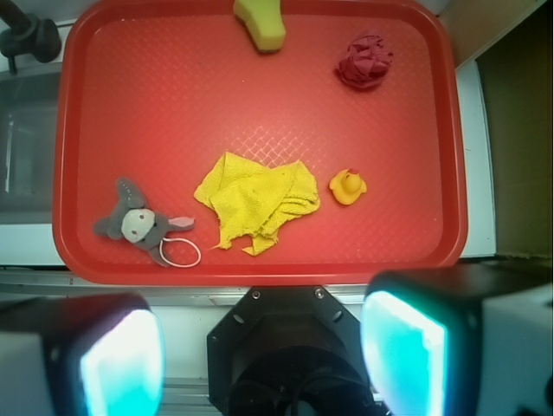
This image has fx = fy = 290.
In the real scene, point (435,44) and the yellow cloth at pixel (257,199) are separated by 10.4 inches, point to point.
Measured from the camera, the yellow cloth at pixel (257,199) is 10.4 inches away.
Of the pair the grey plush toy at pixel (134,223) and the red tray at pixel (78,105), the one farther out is the red tray.
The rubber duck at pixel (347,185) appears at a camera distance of 10.4 inches.
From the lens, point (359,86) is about 11.5 inches away.
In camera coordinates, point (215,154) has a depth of 11.3 inches.
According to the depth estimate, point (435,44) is 11.7 inches from the camera.
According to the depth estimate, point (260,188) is 10.5 inches from the camera.
